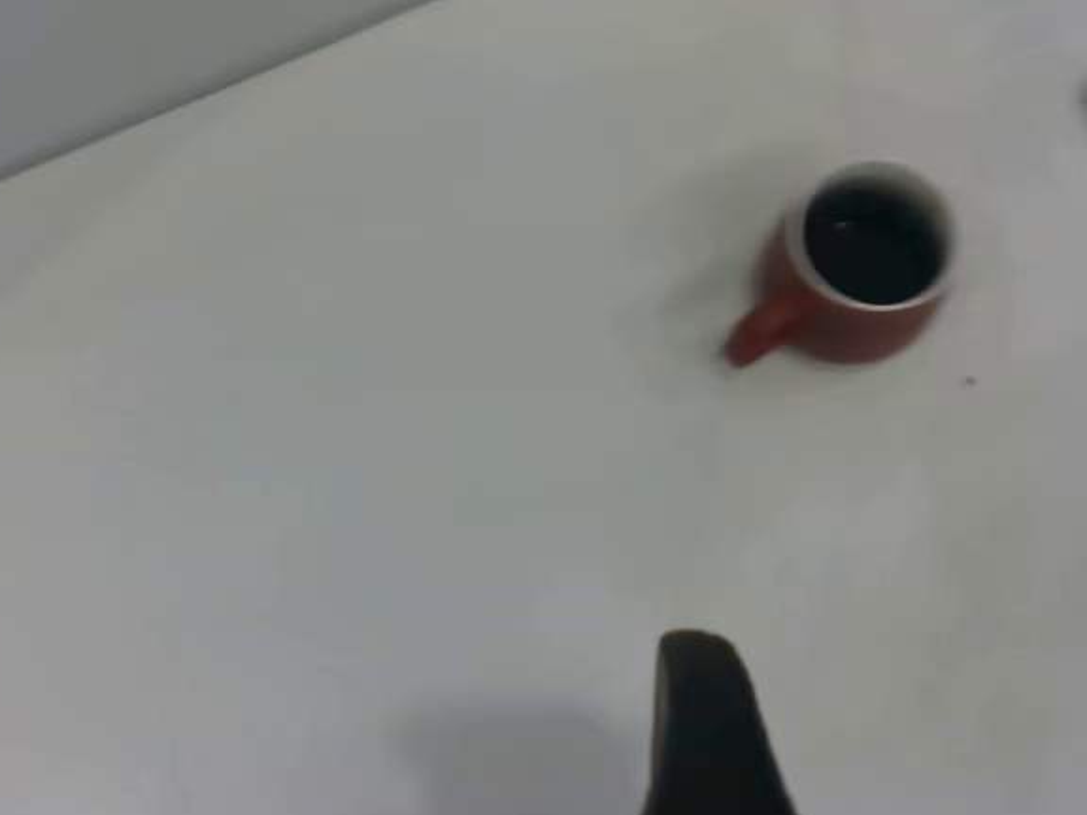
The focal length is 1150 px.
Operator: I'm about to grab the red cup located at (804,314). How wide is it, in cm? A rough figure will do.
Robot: 9 centimeters.
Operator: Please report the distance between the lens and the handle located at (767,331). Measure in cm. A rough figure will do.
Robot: 61 centimeters.
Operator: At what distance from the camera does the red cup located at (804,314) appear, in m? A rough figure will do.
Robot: 0.61 meters.
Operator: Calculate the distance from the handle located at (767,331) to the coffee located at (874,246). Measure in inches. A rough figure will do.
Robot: 3 inches.
